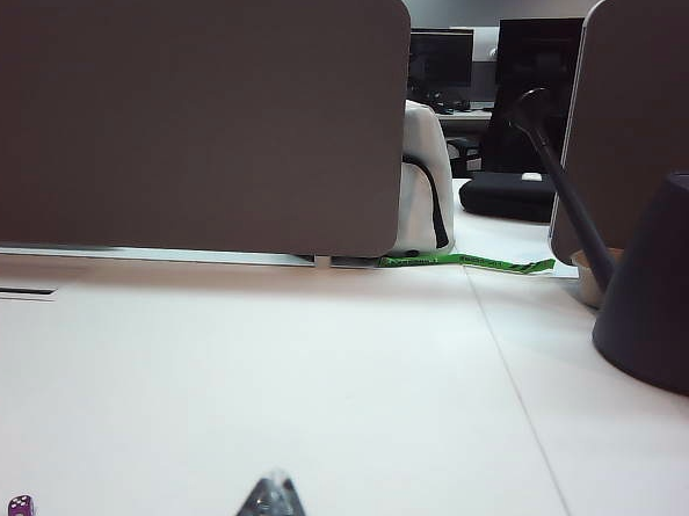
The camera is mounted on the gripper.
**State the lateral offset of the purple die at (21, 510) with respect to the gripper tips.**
Left 0.18 m.

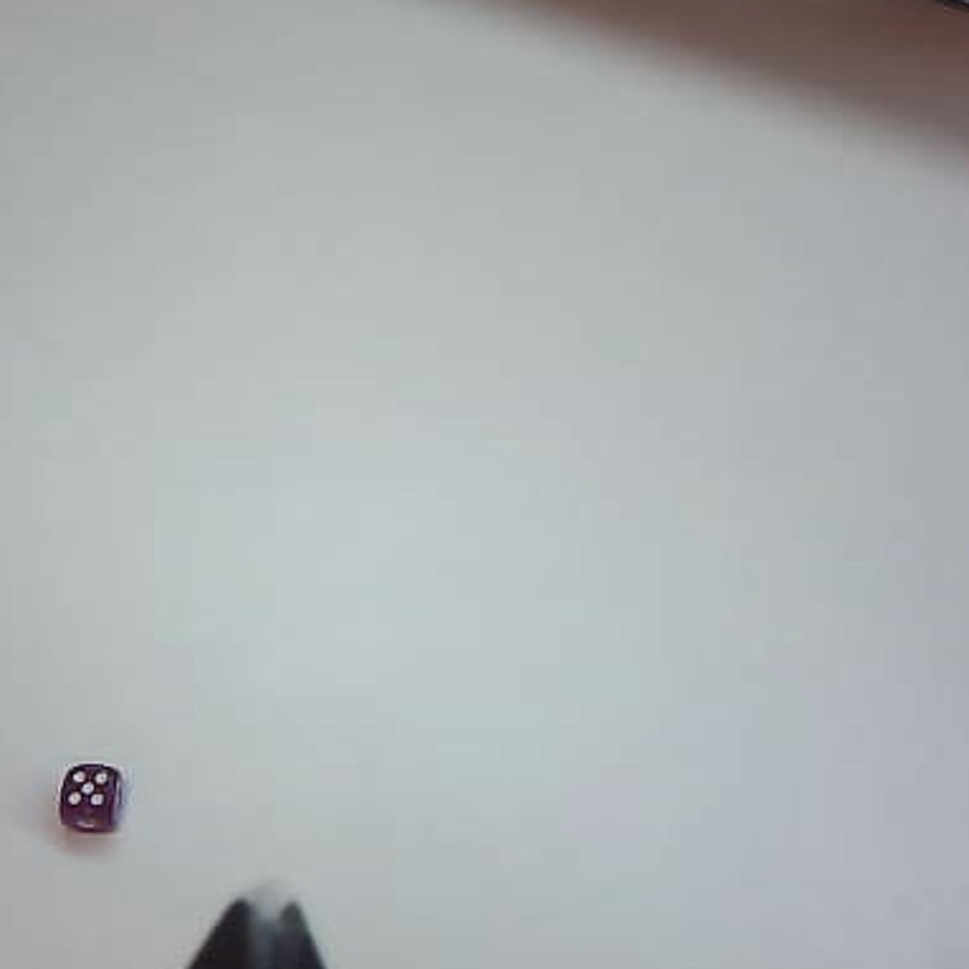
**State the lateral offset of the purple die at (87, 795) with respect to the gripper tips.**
Left 0.06 m.

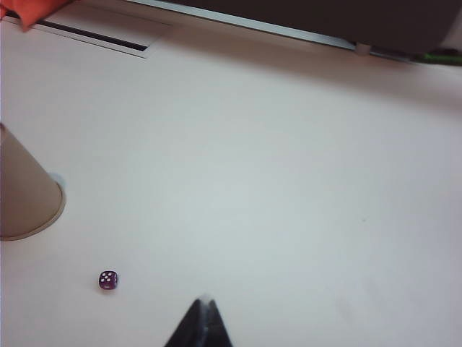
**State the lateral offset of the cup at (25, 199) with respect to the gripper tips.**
Left 0.18 m.

